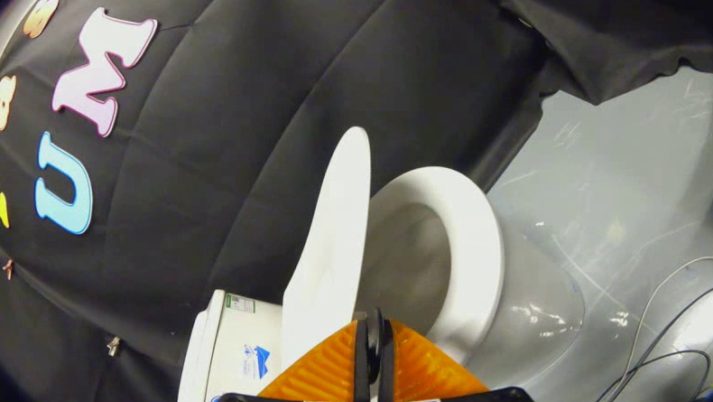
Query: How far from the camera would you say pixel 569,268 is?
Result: 19.1 inches.
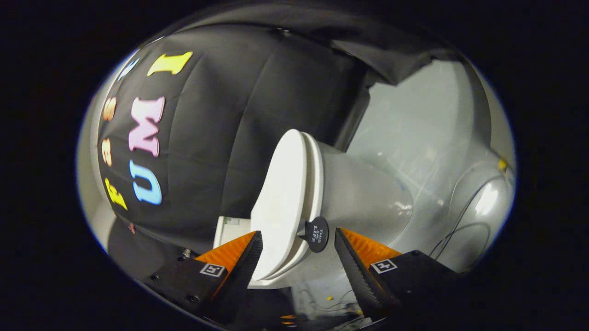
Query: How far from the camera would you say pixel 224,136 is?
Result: 24.8 inches.
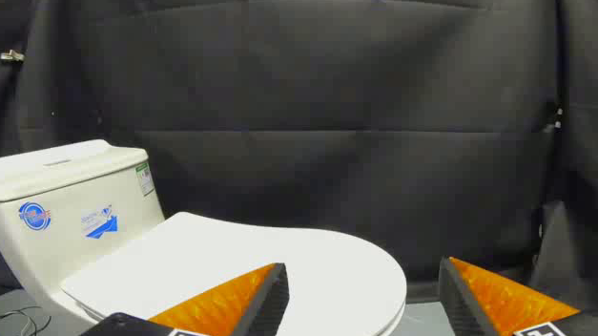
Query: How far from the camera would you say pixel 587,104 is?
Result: 21.4 inches.
